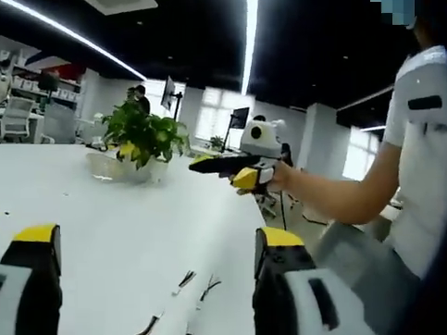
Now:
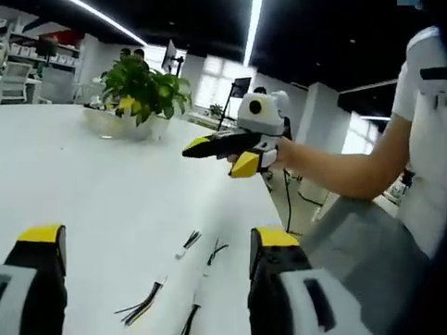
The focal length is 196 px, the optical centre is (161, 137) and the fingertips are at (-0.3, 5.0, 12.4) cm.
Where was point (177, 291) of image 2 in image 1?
[173, 324]
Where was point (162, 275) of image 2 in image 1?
[159, 309]
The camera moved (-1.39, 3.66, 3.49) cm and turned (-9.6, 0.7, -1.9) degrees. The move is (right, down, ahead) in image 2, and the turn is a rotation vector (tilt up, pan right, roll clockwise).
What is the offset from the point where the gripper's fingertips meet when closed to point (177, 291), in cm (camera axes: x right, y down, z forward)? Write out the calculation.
In image 1: (173, 324)
Lens distortion: too large to triangulate
Depth: about 17.4 cm
Right of the camera: about 1.8 cm
Down from the camera: about 17.8 cm
From the fingertips = (right, down, depth) - fingertips = (1.8, 17.8, 17.4) - (-0.3, 5.0, 12.4) = (2.1, 12.8, 5.0) cm
Between the fingers? no
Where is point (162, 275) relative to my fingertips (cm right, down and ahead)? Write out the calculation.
In image 1: (159, 309)
Lens distortion: too large to triangulate
Depth: about 19.8 cm
Right of the camera: about 0.0 cm
Down from the camera: about 16.9 cm
From the fingertips = (right, down, depth) - fingertips = (0.0, 16.9, 19.8) - (-0.3, 5.0, 12.4) = (0.3, 11.9, 7.4) cm
Between the fingers? no
